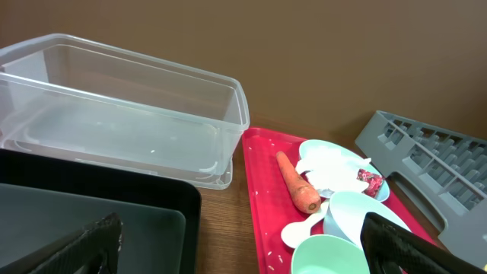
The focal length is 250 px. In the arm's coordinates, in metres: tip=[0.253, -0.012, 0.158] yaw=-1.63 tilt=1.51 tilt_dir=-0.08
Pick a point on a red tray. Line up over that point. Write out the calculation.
Red tray: at (268, 205)
Spot straight below the gripper: below the picture
Offset right in the picture ~ 0.090 m
Offset up in the picture ~ 0.198 m
Picture right, in the arm's axes = (cos(yaw), sin(yaw)) = (cos(-1.63), sin(-1.63)) = (-0.059, -0.998)
Picture up, in the arm's axes = (-sin(yaw), cos(yaw)) = (0.998, -0.059)
Move = offset right * picture right + offset up * picture up = 0.090 * (-0.059, -0.998) + 0.198 * (0.998, -0.059) = (0.192, -0.102) m
New position = tip + move = (0.253, -0.012) + (0.192, -0.102) = (0.445, -0.114) m
Length of the move = sqrt(0.192**2 + (-0.102)**2) = 0.217 m
Lined up before moving (within 0.02 m)? 0.217 >= 0.02, so no
